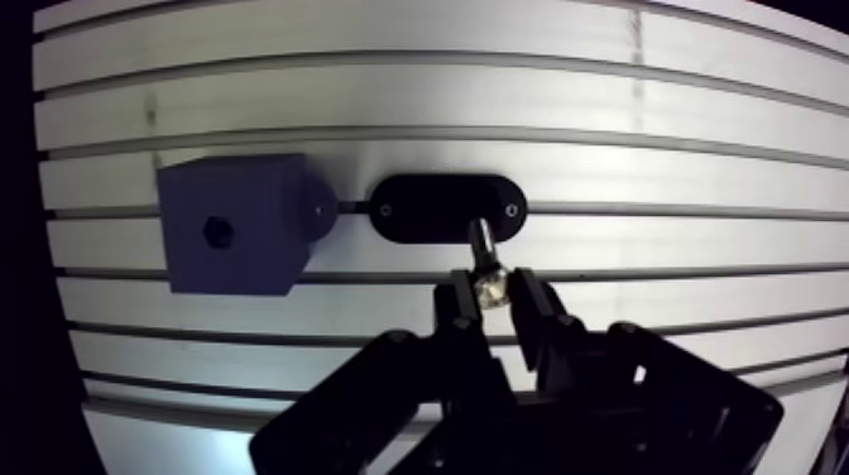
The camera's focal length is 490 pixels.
I'm about to grab the black oval holder. How wide is it? Report lengths in cm. A rough figure will do. Leave out the unit.
=> 5
Between the black oval holder and the blue block, which is nearer the lens?
=> blue block
What's the span of the black oval holder along its longest direction? Report lengths in cm. A rough figure will do. Leave out the unit.
=> 12
